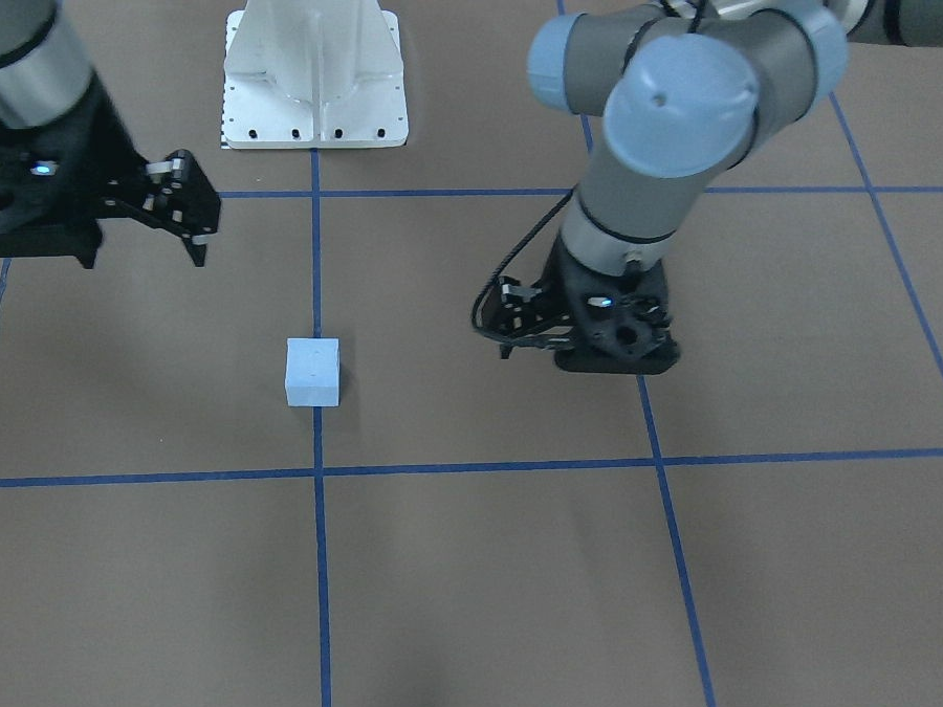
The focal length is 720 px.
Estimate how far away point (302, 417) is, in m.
0.859
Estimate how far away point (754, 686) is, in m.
0.758
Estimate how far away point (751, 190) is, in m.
1.036
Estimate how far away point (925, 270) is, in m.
1.000
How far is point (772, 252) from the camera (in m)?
1.003
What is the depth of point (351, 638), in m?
0.760
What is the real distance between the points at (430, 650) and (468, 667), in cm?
4.3
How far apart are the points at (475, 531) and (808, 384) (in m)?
0.478
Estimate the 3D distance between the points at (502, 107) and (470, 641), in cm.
75.9
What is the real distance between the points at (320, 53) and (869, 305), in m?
0.800
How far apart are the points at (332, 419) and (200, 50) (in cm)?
63.2
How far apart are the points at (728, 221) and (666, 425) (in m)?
0.339
